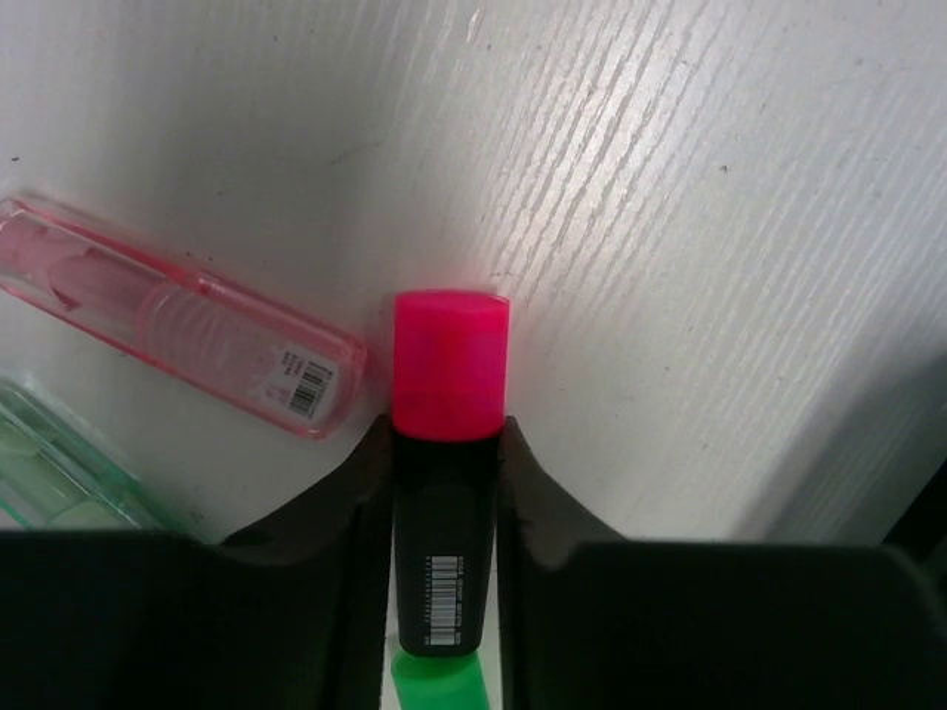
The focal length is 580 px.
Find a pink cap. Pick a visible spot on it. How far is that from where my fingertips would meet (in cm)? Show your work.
Where the fingertips would meet: at (449, 428), depth ≈ 14.9 cm
Pink cap: at (447, 372), depth ≈ 12.7 cm
Ahead = object depth − fingertip depth = 12.7 − 14.9 = -2.2 cm
Right of the fingertips ≈ 0.1 cm
Down from the fingertips ≈ -1.5 cm
Straight-line distance = √(ahead² + right² + down²) = √((-2.2)² + 0.1² + (-1.5)²) = 2.7 cm
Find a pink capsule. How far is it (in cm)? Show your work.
Location: (179, 357)
Edge pixels: (150, 364), (193, 270)
Size in pixels = √((193 − 150)² + (364 − 270)²) = 103 px
Real size ≈ 2.3 cm
Depth = focal length × real size ÷ size in pixels = 580 × 2.3 ÷ 103 = 13.0 cm
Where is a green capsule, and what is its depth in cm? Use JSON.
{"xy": [59, 460], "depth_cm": 13.9}
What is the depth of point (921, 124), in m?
0.13
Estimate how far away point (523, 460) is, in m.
0.11
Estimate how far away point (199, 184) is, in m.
0.12
